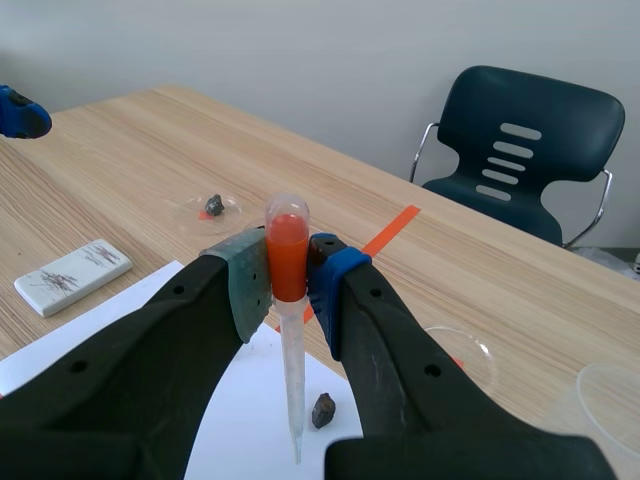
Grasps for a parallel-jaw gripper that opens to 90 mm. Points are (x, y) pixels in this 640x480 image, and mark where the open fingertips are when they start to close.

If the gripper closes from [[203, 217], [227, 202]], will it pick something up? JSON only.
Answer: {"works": true}

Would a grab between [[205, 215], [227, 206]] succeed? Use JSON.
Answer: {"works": true}

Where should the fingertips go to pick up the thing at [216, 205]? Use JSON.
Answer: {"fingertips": [[199, 203], [231, 214]]}

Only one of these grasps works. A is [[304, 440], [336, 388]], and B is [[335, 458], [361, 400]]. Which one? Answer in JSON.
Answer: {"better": "A", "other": "misses"}

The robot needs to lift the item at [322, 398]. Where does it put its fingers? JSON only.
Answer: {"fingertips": [[303, 403], [342, 425]]}

